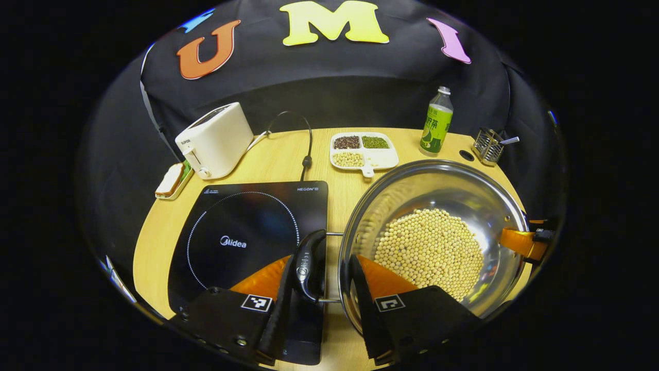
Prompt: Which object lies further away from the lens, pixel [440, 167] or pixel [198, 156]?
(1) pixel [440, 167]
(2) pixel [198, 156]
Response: (2)

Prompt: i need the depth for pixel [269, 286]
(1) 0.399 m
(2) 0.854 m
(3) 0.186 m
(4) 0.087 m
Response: (4)

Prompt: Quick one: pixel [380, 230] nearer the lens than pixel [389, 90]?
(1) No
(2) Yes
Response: (2)

